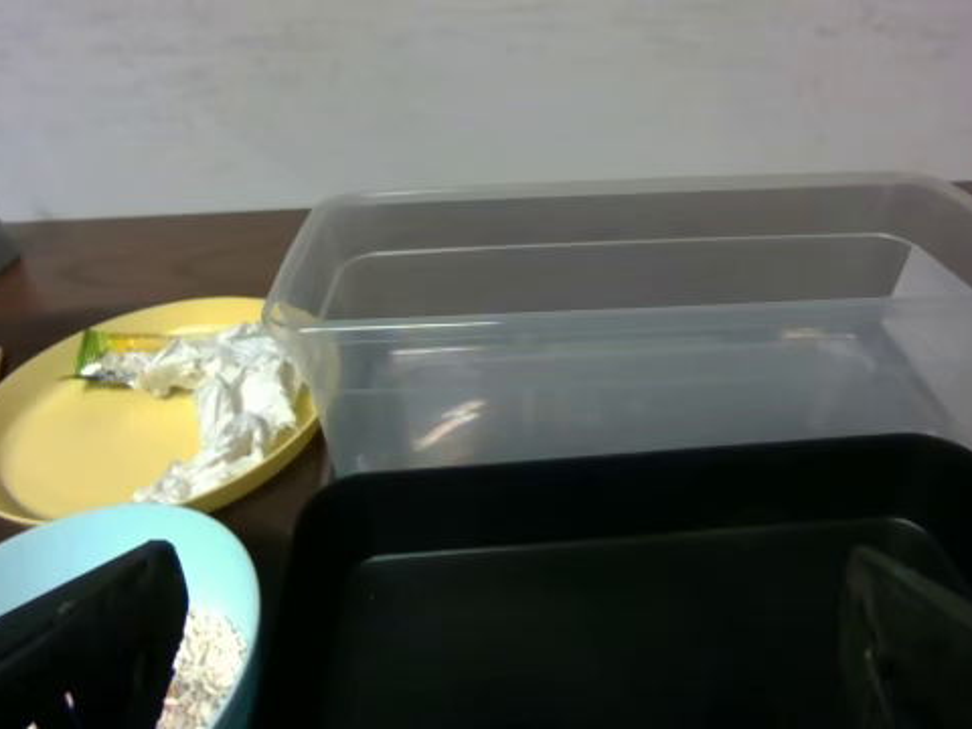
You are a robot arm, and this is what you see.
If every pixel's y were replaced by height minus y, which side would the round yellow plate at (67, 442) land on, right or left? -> Left
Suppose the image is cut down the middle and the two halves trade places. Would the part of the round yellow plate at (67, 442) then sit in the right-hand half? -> Yes
